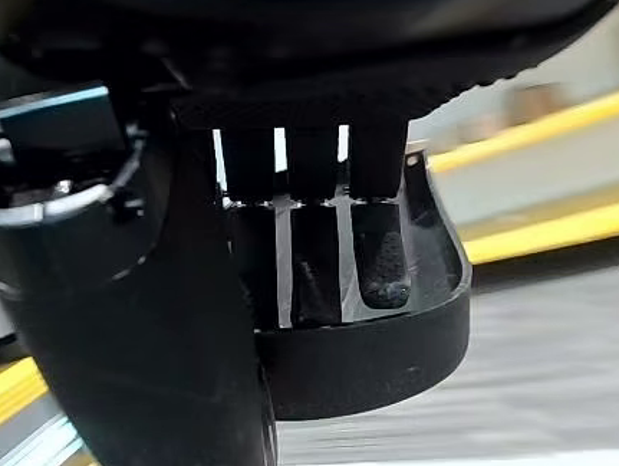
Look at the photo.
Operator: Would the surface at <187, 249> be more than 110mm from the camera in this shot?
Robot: no
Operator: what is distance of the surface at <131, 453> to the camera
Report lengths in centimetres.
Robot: It's 8cm away.
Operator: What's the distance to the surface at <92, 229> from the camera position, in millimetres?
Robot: Close to 57mm.
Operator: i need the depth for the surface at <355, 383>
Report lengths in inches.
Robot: 4in, roughly.
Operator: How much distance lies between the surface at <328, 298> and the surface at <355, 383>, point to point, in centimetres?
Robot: Just about 2cm.
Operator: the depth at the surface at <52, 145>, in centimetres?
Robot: 6cm, roughly.
